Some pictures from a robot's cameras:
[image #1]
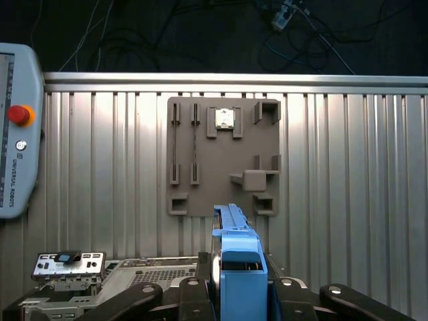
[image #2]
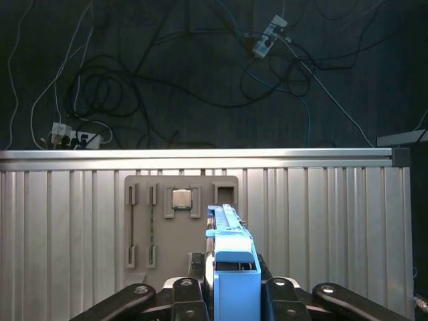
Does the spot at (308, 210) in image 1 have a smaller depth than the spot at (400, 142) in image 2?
Yep.

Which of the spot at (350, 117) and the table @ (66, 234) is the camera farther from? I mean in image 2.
spot at (350, 117)

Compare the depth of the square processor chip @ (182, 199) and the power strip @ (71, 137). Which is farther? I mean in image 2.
power strip

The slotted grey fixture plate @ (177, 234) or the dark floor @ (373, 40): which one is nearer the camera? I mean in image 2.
slotted grey fixture plate

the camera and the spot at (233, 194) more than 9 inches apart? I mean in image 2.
Yep.

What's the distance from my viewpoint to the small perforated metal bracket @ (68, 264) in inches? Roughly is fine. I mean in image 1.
14

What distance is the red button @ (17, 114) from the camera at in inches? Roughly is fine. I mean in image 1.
17

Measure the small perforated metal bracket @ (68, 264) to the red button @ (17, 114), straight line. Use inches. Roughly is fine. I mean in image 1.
10

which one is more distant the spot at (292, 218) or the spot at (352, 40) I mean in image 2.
spot at (352, 40)

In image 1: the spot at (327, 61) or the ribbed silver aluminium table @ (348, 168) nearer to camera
ribbed silver aluminium table @ (348, 168)

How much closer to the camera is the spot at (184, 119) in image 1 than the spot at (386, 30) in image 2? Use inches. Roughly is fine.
36

